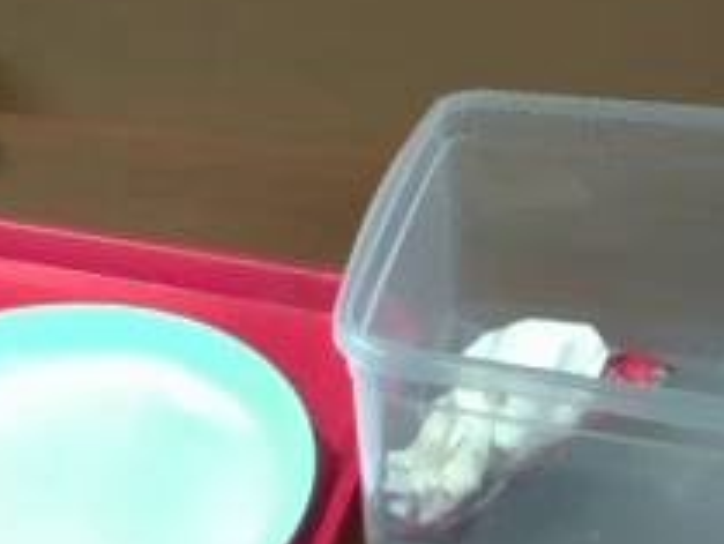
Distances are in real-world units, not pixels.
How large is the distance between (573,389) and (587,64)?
1.198 ft

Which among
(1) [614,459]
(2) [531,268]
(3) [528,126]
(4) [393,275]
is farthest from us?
(2) [531,268]

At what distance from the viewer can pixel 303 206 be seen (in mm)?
576

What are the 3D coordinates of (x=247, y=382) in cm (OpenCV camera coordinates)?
(-4.4, 4.1, 42.2)

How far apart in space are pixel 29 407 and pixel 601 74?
34.7 centimetres

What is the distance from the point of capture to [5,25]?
66.3cm

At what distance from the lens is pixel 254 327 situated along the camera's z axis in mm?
473

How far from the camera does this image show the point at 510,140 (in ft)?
1.381

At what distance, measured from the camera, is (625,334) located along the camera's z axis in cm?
45.9

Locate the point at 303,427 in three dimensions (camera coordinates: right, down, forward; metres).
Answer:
(-0.022, 0.053, 0.395)

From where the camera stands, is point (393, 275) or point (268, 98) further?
point (268, 98)

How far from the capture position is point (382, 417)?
0.976ft

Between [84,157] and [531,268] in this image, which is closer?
[531,268]

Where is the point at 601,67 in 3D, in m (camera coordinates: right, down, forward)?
(0.123, -0.108, 0.599)

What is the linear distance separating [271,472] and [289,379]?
0.198 feet

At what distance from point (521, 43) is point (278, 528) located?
33.5cm

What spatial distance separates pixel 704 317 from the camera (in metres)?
0.449

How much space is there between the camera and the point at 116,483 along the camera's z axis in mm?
383

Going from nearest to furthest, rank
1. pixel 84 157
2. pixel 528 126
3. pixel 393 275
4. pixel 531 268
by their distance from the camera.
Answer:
pixel 393 275
pixel 528 126
pixel 531 268
pixel 84 157

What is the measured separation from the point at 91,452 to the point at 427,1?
320 millimetres

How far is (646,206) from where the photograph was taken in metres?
0.428

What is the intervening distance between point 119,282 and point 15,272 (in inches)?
2.02
